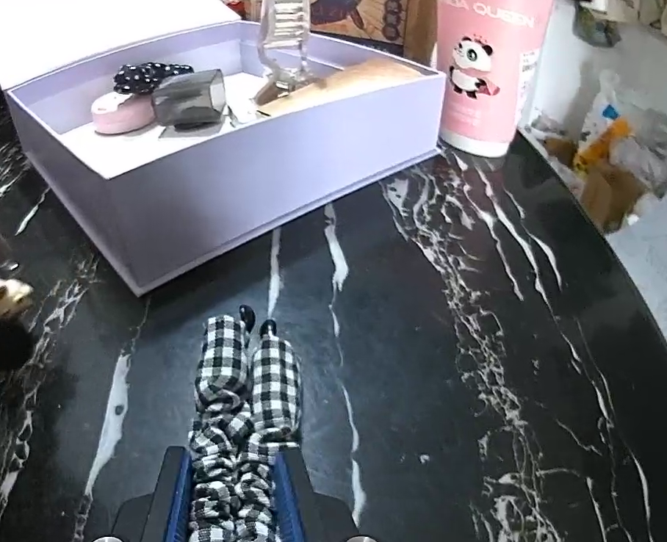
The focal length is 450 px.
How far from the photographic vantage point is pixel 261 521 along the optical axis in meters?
0.09

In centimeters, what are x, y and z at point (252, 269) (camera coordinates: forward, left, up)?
(20.2, 3.6, 0.1)

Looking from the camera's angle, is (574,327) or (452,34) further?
(452,34)

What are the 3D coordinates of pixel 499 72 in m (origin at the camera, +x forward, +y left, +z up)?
(0.264, -0.113, 0.131)

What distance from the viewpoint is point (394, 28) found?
0.34 metres

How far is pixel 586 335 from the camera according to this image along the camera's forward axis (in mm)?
192

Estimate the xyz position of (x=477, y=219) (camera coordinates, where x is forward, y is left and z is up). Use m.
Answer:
(0.249, -0.082, 0.030)

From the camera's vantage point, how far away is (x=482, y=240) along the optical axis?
0.23 metres

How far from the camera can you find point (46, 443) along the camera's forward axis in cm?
12.7

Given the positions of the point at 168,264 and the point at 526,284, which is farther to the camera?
the point at 526,284

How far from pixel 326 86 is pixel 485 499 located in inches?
8.97

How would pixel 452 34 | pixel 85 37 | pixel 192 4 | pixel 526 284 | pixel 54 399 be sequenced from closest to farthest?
pixel 54 399 → pixel 526 284 → pixel 452 34 → pixel 85 37 → pixel 192 4

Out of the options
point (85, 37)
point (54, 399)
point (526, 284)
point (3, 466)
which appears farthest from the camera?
point (85, 37)

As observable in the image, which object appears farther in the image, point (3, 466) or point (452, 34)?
point (452, 34)

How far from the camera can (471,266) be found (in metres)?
0.22

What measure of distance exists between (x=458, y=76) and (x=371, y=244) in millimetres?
150

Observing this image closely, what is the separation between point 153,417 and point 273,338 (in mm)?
51

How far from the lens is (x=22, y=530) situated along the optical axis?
0.10m

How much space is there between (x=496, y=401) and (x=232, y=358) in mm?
101

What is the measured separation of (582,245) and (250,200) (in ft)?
0.64

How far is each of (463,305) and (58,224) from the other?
21.8 centimetres

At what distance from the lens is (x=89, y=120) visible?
322mm

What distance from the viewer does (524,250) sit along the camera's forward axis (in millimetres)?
234
